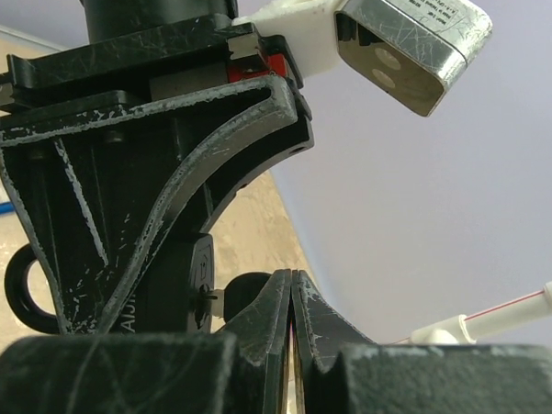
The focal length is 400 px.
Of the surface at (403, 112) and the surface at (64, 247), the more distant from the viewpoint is the surface at (403, 112).
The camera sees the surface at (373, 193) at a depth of 81.9cm.
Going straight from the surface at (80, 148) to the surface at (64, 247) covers 3.6cm.
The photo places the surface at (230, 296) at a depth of 15.4cm.
